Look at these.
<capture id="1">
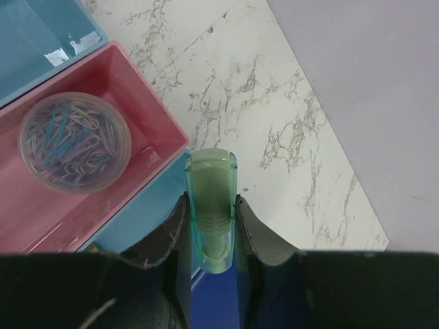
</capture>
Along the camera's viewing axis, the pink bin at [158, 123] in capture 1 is 19 cm out.
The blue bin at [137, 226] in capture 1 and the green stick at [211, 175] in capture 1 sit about 13 cm from each other.
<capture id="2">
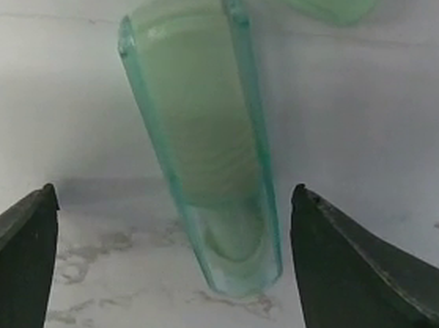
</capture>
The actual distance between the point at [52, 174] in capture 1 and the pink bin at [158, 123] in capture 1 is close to 7 cm.
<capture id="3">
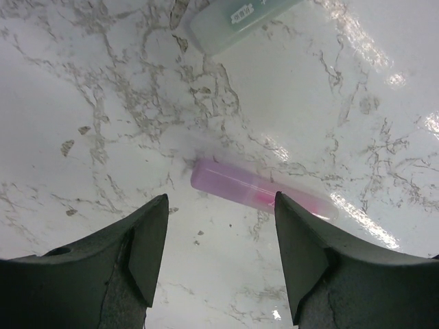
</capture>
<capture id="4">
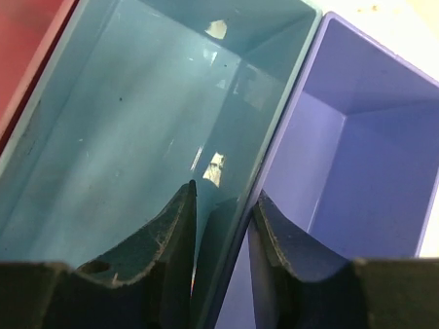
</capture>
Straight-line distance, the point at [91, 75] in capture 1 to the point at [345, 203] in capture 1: 40 cm.
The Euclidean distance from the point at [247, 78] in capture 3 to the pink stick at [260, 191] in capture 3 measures 8 cm.
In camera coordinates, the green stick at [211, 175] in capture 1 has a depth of 13 cm.
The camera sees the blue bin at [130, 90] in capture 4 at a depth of 18 cm.
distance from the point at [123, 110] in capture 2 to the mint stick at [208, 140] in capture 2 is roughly 2 cm
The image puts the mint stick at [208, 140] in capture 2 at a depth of 13 cm.
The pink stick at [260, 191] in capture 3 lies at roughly 20 cm from the camera.
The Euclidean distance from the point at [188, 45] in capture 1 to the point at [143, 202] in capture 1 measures 15 cm.
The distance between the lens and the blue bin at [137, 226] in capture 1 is 23 cm.
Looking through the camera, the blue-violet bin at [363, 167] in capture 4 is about 21 cm away.
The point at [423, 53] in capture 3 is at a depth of 16 cm.
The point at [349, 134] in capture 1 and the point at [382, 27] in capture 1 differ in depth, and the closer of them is the point at [382, 27] in capture 1.
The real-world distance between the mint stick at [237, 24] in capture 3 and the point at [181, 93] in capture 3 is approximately 6 cm.
